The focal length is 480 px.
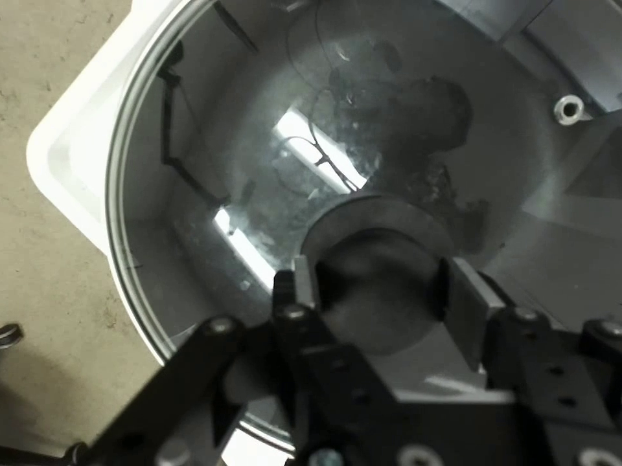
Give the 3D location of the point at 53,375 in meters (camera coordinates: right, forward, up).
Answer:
(-0.766, 1.381, -0.425)

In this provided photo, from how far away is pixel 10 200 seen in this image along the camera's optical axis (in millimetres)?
1188

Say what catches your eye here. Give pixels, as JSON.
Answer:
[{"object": "glass lid", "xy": [404, 162]}]

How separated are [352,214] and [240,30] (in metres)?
0.11

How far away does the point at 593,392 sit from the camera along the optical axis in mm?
93

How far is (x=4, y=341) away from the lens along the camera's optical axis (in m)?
1.31

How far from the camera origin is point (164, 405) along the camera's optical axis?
0.09 meters

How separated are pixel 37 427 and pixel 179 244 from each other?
5.029ft

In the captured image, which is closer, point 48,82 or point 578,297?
point 578,297

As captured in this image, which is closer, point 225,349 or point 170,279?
point 225,349

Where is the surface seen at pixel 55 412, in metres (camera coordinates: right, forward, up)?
(-0.784, 1.425, -0.551)

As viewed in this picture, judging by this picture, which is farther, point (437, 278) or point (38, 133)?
point (38, 133)

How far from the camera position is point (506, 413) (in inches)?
3.75

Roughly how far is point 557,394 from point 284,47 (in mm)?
206

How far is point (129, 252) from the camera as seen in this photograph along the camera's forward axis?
0.23 metres

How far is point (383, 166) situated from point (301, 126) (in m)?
0.05

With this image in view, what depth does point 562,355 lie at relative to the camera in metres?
0.10

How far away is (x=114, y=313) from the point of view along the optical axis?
1279 millimetres
